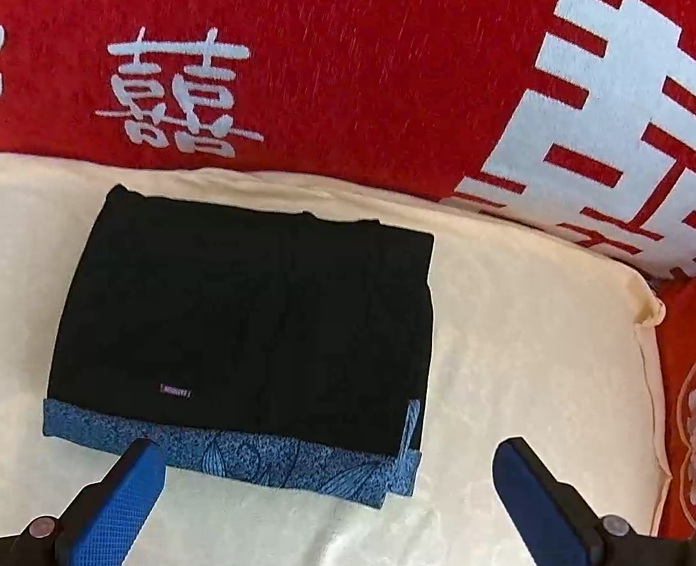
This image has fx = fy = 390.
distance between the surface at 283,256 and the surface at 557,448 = 0.29 m
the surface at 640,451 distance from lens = 0.30 m
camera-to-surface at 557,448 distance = 0.29 m
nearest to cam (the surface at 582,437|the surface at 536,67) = the surface at 536,67
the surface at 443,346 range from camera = 0.32 m
